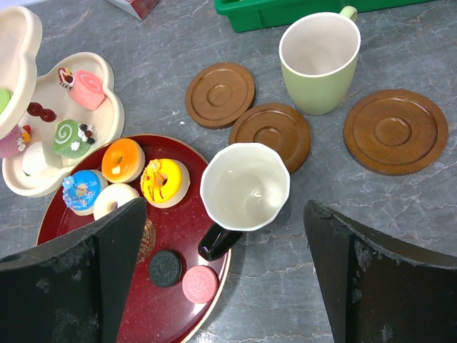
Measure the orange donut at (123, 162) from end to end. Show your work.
True span ≈ 6.6 cm
Endpoints: (123, 138), (123, 182)
Apparent span = 182 − 138 = 44 px
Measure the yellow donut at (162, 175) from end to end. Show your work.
True span ≈ 6.1 cm
Endpoints: (161, 158), (161, 203)
Apparent span = 203 − 158 = 45 px
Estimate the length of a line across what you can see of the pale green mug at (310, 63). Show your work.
True span ≈ 7.3 cm
Endpoints: (282, 68), (357, 56)
Apparent span = √((357 − 282)² + (68 − 56)²) = 76 px
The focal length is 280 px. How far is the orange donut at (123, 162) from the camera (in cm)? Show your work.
Distance = focal length × true span ÷ apparent span = 280 × 6.6 ÷ 44 = 42.0 cm
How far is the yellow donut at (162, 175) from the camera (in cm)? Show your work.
Distance = focal length × true span ÷ apparent span = 280 × 6.1 ÷ 45 = 38.0 cm
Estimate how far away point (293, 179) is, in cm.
35.8
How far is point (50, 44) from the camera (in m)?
0.60
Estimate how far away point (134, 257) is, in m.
0.13
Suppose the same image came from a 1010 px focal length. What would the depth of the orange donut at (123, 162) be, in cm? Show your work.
Distance = focal length × true span ÷ apparent span = 1010 × 6.6 ÷ 44 = 151.5 cm
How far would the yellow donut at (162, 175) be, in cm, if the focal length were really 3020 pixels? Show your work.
Distance = focal length × true span ÷ apparent span = 3020 × 6.1 ÷ 45 = 409.4 cm
